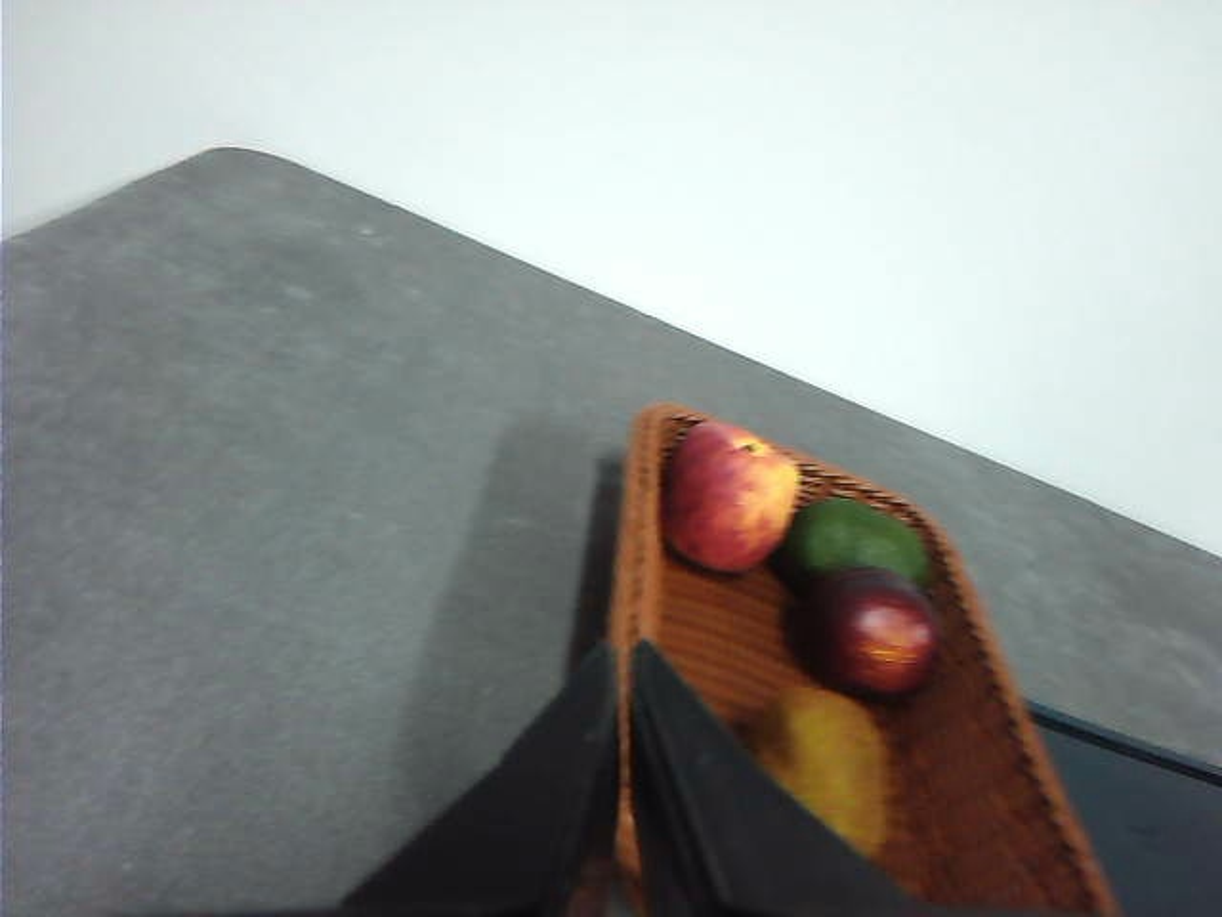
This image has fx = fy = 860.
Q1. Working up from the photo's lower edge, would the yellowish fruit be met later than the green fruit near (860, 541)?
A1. No

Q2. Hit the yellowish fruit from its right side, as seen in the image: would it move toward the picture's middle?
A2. Yes

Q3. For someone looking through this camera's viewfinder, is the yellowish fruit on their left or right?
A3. Right

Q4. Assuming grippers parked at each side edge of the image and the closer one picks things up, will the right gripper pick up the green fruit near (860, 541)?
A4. Yes

